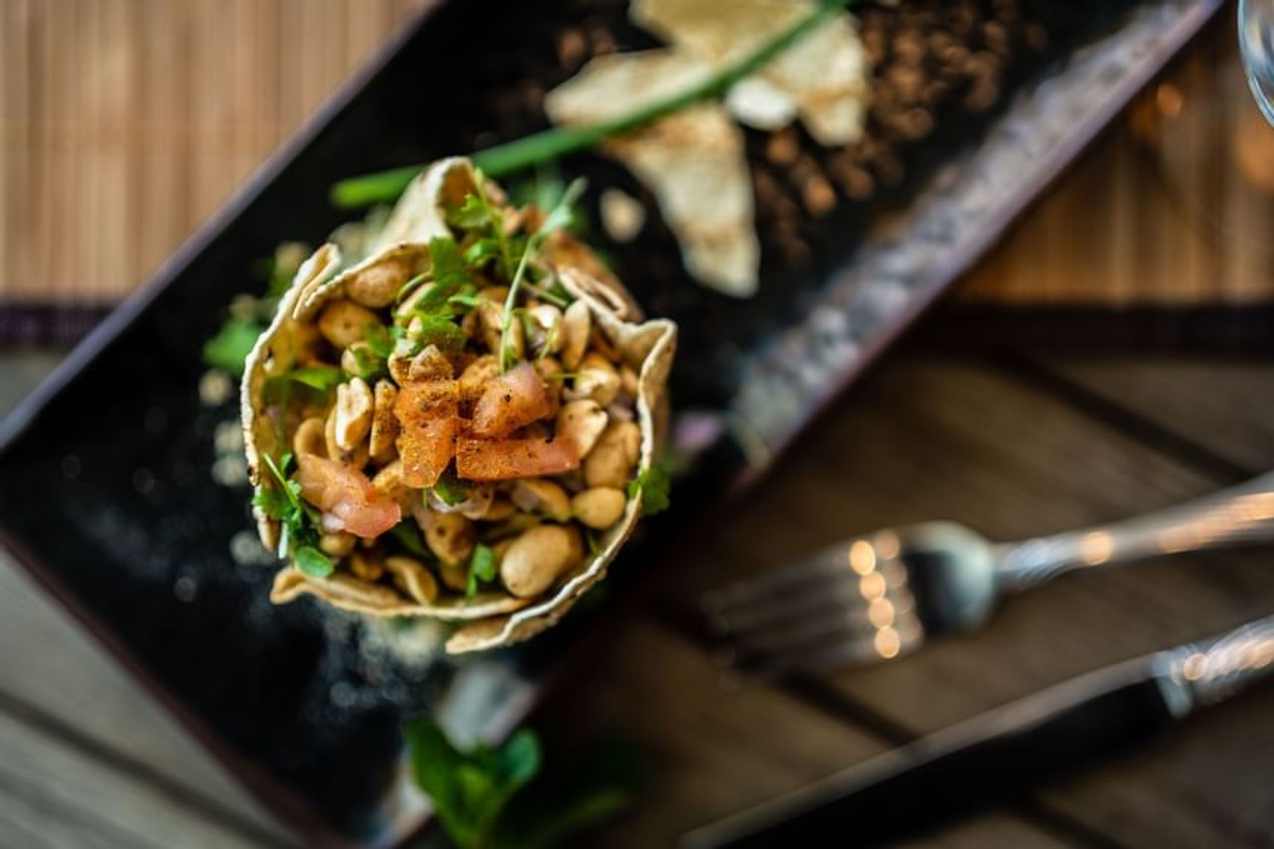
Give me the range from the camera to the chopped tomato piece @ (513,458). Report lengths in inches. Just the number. 14.8
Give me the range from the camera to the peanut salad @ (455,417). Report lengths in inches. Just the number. 14.5
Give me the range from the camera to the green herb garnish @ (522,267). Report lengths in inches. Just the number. 14.9
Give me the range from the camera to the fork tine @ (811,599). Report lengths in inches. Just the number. 20.3
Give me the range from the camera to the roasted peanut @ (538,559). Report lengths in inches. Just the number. 15.1
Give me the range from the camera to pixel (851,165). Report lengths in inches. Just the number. 20.2
